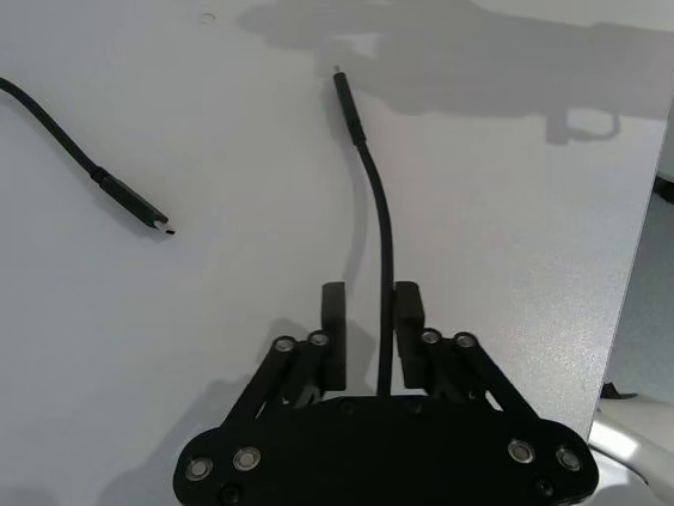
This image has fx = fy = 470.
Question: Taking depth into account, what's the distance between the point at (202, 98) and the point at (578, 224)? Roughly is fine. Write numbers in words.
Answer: eighteen centimetres

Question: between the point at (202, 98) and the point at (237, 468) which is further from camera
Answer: the point at (202, 98)

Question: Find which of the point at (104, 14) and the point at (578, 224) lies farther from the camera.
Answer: the point at (104, 14)

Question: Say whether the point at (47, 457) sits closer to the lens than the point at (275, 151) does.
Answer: yes

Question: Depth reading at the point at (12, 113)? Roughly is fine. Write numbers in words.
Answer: twenty-one centimetres

